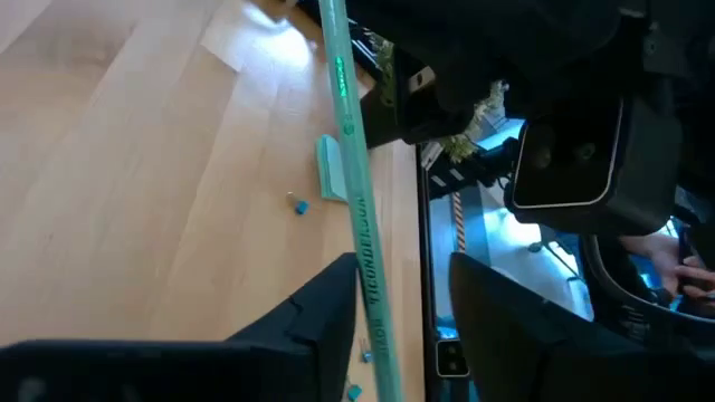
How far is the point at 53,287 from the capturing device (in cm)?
20.8

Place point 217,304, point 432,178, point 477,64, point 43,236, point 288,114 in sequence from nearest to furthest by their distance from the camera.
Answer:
point 477,64, point 43,236, point 217,304, point 288,114, point 432,178

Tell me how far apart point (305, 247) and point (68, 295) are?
0.194 m

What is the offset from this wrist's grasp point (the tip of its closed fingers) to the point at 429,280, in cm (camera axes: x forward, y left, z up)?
(41.0, -8.9, -9.0)

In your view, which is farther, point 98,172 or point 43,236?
point 98,172

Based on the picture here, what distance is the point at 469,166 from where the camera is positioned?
79.1 centimetres

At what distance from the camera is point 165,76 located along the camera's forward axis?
1.010 feet

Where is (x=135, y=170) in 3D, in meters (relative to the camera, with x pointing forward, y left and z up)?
(0.264, 0.165, 0.025)

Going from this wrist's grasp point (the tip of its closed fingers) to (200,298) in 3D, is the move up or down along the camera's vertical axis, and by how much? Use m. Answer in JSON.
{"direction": "down", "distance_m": 0.051}

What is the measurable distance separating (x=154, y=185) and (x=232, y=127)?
0.330ft

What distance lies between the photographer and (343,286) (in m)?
0.081

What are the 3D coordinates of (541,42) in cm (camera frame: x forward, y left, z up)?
(10.6, -5.3, 4.8)

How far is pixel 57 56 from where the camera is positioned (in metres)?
0.249

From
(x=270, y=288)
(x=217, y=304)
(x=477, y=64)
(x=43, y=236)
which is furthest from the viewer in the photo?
(x=270, y=288)

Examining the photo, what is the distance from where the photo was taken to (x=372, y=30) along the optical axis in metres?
0.119

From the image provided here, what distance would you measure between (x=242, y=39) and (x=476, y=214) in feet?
8.983

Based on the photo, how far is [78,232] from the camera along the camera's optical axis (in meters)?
0.225

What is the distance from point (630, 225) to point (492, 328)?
9.2cm

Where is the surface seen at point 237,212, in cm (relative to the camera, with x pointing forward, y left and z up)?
(31.9, 10.9, -0.7)

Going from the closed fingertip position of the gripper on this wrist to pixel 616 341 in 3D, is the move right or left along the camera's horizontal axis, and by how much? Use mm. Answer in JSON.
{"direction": "right", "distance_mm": 31}

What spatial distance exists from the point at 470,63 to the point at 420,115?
7.7 cm

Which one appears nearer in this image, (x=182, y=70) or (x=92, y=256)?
(x=92, y=256)

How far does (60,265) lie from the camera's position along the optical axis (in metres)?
0.213

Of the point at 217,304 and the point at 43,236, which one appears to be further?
the point at 217,304

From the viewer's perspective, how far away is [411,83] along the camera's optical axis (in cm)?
20.4

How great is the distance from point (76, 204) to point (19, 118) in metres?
0.061

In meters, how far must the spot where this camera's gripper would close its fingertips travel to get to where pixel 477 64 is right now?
0.077
